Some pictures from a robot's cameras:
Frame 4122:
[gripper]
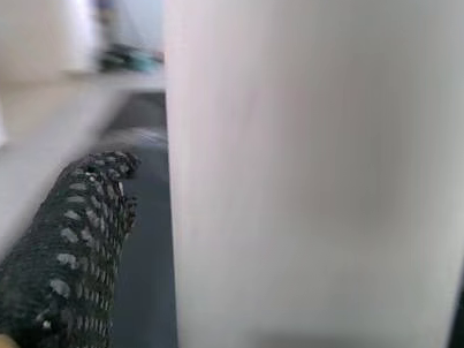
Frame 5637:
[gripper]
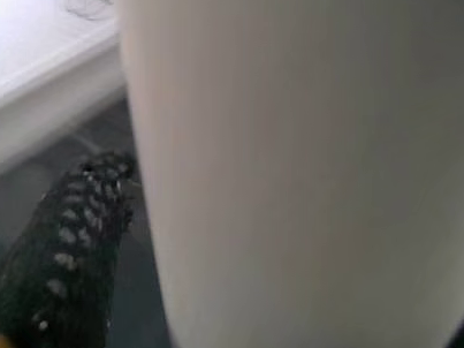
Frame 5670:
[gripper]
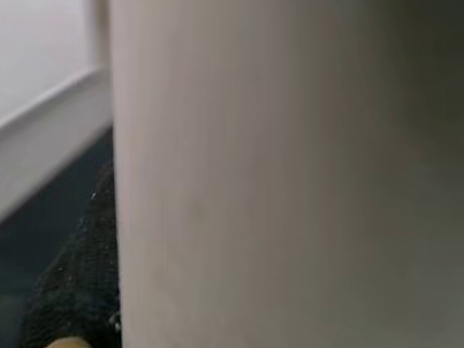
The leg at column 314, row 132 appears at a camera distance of 5 centimetres.
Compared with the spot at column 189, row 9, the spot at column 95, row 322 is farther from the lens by 2 centimetres.
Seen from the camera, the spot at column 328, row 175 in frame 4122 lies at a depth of 5 centimetres.
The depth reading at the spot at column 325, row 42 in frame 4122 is 5 centimetres.
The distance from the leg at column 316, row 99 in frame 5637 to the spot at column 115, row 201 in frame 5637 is 4 centimetres.
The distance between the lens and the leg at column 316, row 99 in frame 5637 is 5 centimetres.
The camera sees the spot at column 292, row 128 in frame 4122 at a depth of 5 centimetres.
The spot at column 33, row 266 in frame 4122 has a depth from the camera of 6 centimetres.
